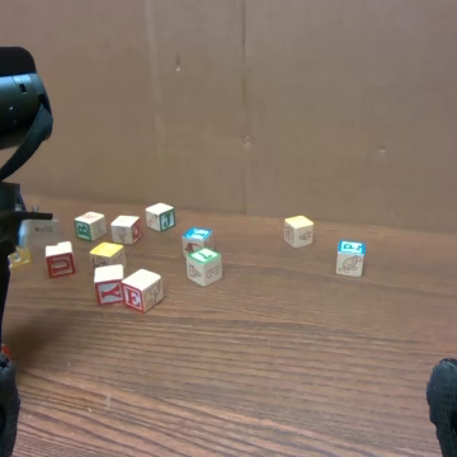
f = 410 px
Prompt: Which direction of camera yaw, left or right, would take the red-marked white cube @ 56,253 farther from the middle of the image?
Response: Right

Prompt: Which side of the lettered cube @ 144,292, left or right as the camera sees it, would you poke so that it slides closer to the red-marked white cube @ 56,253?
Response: Right

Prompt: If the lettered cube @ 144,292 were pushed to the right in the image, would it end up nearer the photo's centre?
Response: Yes

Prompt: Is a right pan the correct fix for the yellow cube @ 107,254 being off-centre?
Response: No

